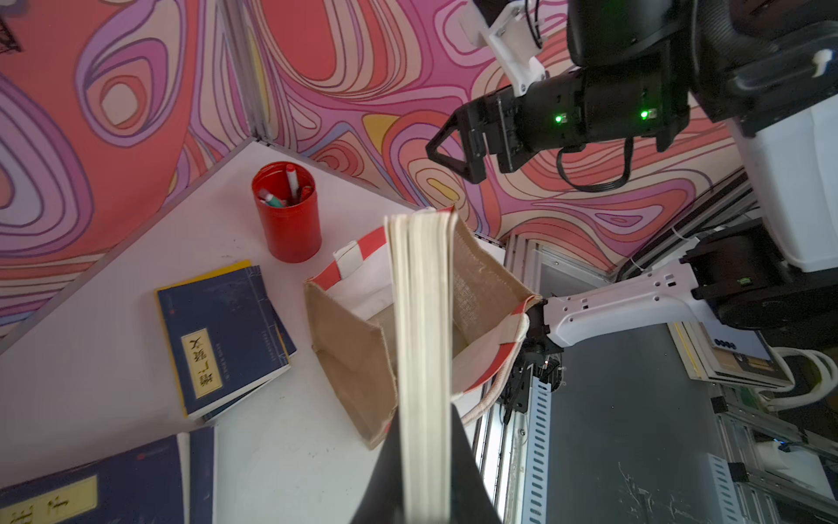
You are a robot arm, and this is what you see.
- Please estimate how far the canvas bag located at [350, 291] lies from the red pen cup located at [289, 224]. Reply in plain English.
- About 20.3 cm, straight-line.
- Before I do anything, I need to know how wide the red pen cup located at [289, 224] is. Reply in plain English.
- Looks like 9.9 cm.
